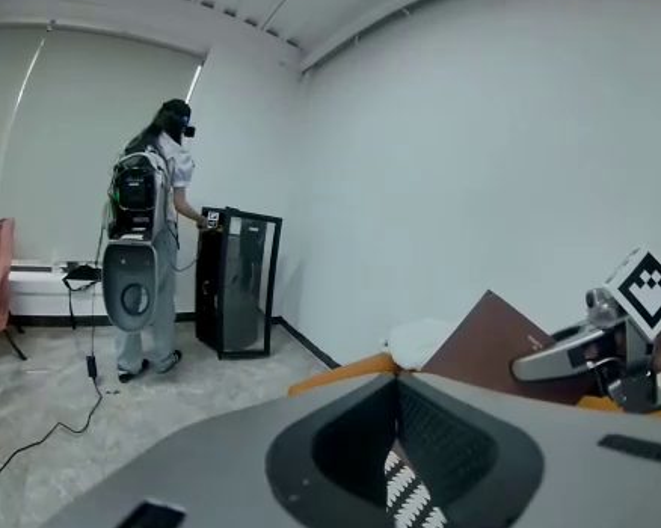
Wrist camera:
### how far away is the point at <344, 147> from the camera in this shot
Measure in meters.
It's roughly 1.572 meters from the lens.

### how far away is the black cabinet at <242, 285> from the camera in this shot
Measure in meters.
It's roughly 1.615 meters from the lens.

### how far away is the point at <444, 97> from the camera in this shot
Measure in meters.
It's roughly 0.915 meters from the lens.

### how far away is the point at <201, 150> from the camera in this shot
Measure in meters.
It's roughly 1.907 meters from the lens.

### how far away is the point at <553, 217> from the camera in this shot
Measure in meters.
It's roughly 0.550 meters from the lens.

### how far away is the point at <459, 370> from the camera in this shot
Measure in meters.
It's roughly 0.197 meters from the lens.

